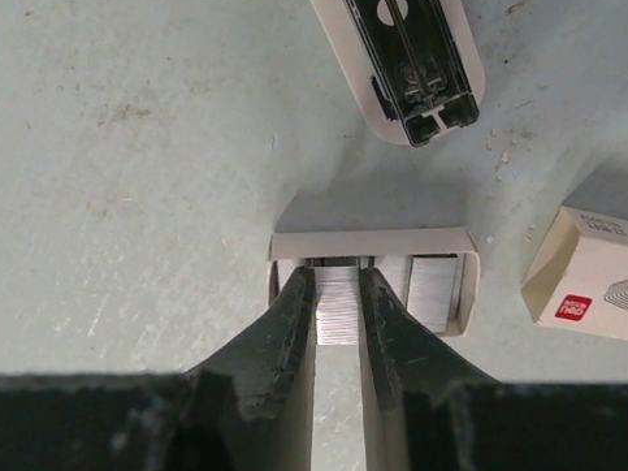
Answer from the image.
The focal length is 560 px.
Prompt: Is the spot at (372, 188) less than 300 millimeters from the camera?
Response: yes

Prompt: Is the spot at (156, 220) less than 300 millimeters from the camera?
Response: yes

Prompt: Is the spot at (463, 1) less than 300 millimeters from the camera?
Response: yes

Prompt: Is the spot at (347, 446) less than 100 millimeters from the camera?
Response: no

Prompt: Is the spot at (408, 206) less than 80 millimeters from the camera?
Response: no

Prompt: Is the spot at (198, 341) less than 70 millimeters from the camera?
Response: no

